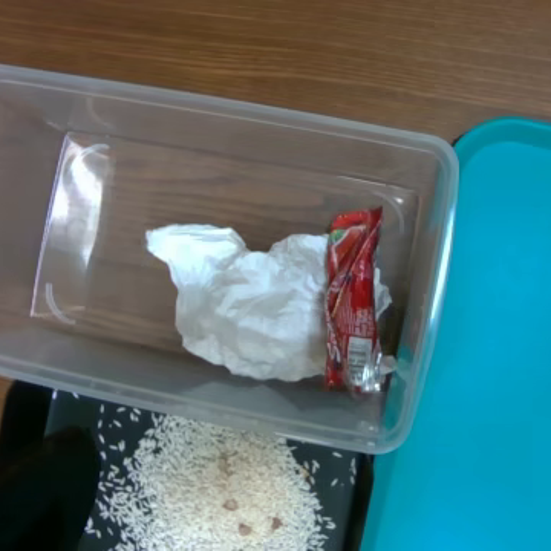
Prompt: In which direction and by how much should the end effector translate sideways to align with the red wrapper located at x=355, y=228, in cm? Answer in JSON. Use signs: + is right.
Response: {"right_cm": 1.2}

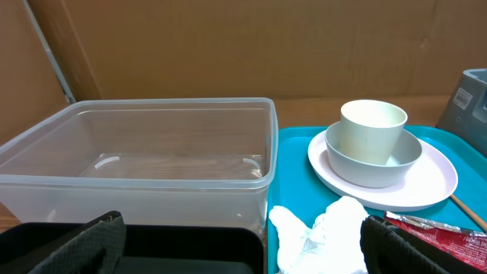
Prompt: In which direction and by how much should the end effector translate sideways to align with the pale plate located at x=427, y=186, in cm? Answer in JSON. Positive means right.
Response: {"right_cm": 22.7}

